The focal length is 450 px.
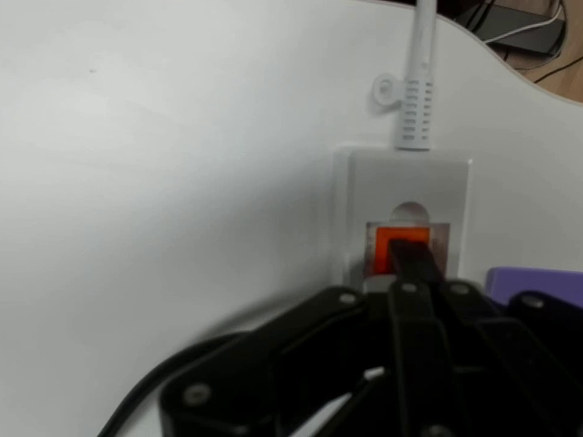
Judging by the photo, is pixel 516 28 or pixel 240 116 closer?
pixel 240 116

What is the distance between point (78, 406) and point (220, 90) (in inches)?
6.29

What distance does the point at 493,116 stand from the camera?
198 millimetres

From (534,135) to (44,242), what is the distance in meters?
0.224

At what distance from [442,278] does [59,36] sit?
17.2 cm

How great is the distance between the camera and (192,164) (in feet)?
0.643

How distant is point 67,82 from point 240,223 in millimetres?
89

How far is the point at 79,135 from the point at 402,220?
0.447 feet

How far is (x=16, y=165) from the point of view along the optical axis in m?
0.194

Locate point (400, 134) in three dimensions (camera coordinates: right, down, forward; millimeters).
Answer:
(44, -34, 177)

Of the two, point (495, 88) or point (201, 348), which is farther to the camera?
point (495, 88)

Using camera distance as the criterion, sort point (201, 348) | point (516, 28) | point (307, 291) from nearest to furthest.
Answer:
1. point (201, 348)
2. point (307, 291)
3. point (516, 28)

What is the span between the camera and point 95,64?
18.7cm

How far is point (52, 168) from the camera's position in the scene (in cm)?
19.5

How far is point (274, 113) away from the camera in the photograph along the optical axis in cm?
19.3

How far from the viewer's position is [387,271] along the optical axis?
16.9cm

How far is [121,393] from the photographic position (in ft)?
0.707

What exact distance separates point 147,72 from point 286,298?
11.5 centimetres

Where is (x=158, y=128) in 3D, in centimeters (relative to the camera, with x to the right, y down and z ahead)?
(-5.5, -3.8, 19.3)

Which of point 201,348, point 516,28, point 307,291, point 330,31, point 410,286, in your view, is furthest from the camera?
point 516,28

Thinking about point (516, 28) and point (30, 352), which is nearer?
point (30, 352)

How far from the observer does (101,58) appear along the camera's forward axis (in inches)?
7.35

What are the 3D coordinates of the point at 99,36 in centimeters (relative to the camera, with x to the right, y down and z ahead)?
(-7.6, -7.3, 18.5)
